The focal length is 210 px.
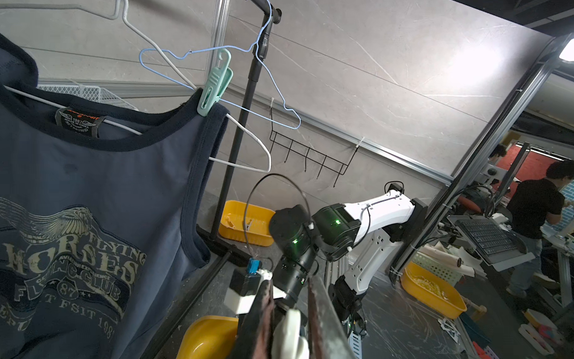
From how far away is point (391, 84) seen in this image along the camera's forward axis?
0.721 meters

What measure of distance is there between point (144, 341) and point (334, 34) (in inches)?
35.74

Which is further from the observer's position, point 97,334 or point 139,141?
point 97,334

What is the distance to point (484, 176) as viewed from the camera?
708mm

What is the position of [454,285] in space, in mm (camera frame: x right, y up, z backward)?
(765, -449, -959)

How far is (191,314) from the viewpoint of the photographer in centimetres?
56.2

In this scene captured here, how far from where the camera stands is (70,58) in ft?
1.445

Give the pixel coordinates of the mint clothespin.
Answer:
(215, 86)

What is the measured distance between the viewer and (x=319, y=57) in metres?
0.752

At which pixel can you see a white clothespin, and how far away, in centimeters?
[289,339], 6.7 centimeters

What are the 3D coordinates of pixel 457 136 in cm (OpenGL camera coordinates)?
(59.7, 14.2, -72.2)

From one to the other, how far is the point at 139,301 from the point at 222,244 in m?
0.441

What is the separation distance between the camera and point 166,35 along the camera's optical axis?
2.037 feet

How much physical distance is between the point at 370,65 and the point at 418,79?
16.6 centimetres

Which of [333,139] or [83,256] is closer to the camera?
[83,256]

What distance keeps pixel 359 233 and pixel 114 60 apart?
687 mm

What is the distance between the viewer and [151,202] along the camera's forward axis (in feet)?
0.963

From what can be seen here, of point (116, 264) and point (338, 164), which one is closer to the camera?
point (116, 264)

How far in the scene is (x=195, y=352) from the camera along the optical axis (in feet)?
1.628
